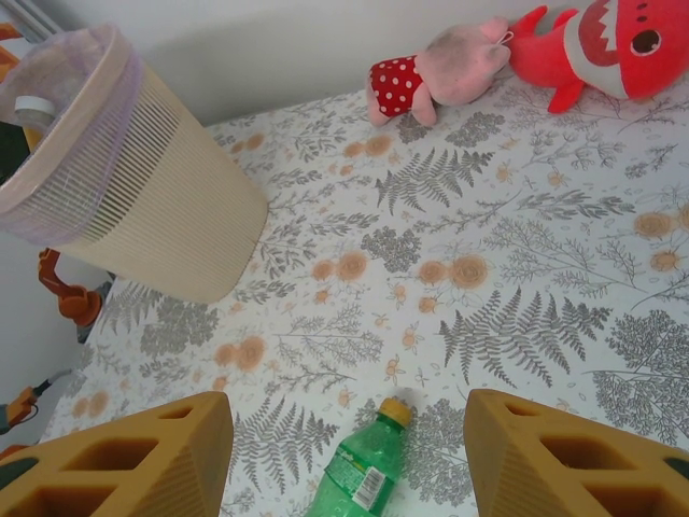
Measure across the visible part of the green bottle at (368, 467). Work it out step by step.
True size ≈ 6.0 cm
Edges: (335, 451), (397, 481)
Size in pixels = √((397 - 335)² + (481 - 451)²) = 69 px
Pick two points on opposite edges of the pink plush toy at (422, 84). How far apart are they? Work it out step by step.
True size ≈ 19.4 cm
Edges: (368, 111), (504, 46)
Size in pixels = √((504 - 368)² + (111 - 46)²) = 151 px
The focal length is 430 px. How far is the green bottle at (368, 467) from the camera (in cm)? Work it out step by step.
Distance = focal length × true size / size in pixels = 430 × 6.0 / 69 = 37.4 cm
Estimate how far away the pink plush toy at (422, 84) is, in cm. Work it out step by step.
Distance = focal length × true size / size in pixels = 430 × 19.4 / 151 = 55.2 cm
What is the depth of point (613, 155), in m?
0.447
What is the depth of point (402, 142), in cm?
59.9
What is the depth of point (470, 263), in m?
0.465
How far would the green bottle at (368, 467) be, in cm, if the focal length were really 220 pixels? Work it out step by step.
Distance = focal length × true size / size in pixels = 220 × 6.0 / 69 = 19.1 cm
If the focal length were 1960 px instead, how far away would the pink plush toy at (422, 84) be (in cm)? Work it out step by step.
Distance = focal length × true size / size in pixels = 1960 × 19.4 / 151 = 251.8 cm
